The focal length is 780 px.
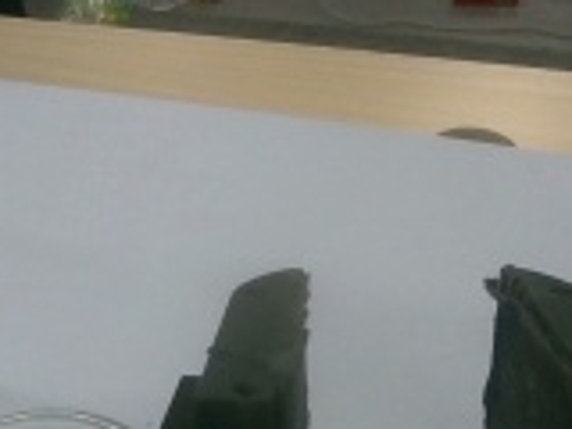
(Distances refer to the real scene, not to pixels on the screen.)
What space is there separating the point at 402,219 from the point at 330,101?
123 millimetres

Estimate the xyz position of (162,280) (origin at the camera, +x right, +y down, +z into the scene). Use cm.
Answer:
(-4.9, 2.7, 31.2)

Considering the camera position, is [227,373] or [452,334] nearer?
[227,373]

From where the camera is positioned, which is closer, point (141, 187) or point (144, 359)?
point (144, 359)

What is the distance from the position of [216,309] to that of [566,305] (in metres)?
0.222

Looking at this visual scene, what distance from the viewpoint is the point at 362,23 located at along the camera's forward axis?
174.1 centimetres

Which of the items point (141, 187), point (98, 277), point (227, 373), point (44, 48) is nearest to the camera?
point (227, 373)

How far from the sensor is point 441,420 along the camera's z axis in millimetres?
251

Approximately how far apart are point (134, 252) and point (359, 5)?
157.3 centimetres

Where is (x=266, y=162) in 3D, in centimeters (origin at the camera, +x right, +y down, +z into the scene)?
(-0.8, -2.3, 35.8)

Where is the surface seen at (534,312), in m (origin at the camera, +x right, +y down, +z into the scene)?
(0.028, 0.011, 0.085)

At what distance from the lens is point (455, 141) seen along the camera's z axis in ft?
1.156

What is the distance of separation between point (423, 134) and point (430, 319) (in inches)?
4.25

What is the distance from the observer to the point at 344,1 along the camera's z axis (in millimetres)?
1819

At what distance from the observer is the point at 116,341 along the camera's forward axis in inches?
11.52

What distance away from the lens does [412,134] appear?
359 mm

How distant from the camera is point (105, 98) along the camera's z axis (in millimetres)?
411

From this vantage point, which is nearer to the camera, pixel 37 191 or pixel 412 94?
pixel 37 191

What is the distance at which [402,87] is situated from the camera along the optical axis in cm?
42.7

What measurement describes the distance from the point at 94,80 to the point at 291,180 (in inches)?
6.86

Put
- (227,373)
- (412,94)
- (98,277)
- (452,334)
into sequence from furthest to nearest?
(412,94), (98,277), (452,334), (227,373)

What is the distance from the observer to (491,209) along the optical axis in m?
0.319

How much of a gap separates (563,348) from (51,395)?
23.6cm
